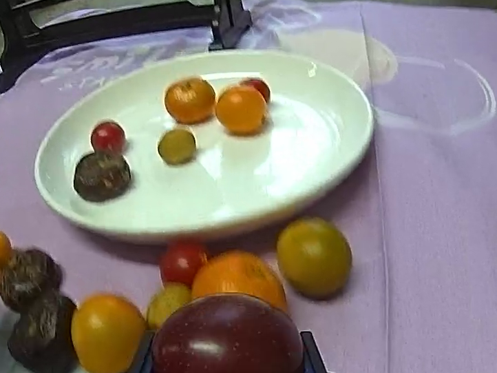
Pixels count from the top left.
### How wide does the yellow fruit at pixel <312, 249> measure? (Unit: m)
~0.037m

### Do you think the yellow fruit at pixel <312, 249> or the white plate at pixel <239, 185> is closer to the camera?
the yellow fruit

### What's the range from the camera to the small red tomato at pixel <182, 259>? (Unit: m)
~0.220m

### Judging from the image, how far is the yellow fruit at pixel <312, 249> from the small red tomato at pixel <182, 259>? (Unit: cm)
~6.7cm

